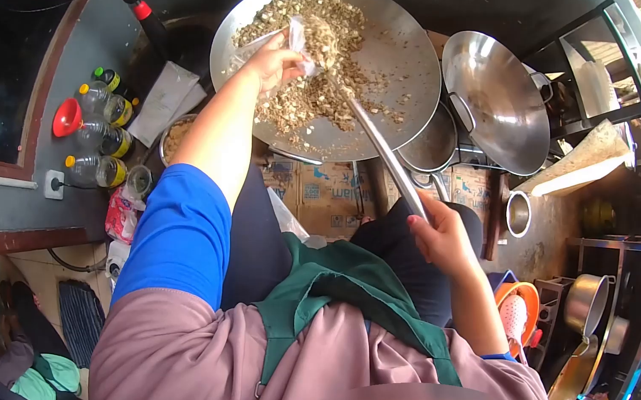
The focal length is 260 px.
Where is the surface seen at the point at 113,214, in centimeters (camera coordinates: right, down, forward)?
(-68.9, 3.6, 67.2)

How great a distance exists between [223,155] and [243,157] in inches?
1.23

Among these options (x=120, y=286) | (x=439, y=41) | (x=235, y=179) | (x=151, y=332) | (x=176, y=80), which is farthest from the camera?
(x=439, y=41)

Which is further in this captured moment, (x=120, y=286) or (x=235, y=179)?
(x=235, y=179)

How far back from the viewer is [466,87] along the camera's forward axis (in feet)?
2.51

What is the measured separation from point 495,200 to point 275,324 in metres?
1.08

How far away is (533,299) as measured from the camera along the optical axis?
78.4 centimetres

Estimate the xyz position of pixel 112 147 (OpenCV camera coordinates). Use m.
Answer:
(-0.666, -0.183, 0.640)

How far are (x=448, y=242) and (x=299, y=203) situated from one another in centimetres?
57.9

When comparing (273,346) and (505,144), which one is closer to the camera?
(273,346)

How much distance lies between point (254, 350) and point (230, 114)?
280 mm

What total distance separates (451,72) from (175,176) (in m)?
0.91

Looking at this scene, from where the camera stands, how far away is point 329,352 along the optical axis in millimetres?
187

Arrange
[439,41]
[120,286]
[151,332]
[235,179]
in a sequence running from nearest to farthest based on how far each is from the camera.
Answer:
[151,332], [120,286], [235,179], [439,41]

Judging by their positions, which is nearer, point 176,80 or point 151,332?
point 151,332

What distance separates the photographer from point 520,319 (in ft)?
2.34

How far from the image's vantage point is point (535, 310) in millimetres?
778

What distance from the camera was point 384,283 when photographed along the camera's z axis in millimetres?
470

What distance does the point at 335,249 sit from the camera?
0.75 m

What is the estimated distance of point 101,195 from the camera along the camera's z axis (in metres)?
0.67

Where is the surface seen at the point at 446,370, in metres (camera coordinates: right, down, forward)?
(0.121, 0.159, 0.188)

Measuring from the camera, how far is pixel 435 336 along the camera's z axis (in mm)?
245

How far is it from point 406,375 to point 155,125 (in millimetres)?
954
